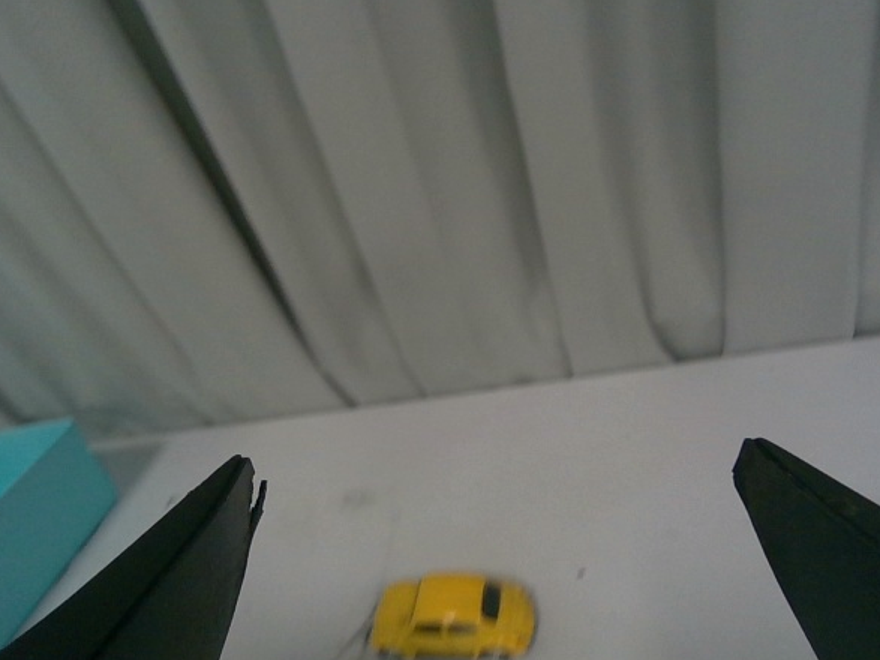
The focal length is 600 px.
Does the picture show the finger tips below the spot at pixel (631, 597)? no
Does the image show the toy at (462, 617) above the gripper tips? no
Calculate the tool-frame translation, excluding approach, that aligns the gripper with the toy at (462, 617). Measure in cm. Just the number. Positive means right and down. (1.5, 25.0)
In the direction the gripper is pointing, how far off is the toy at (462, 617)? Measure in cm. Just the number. 13.8
